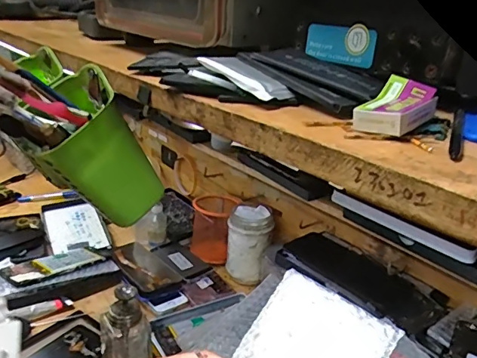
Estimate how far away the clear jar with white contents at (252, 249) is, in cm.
78.6
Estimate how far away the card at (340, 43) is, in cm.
33.5
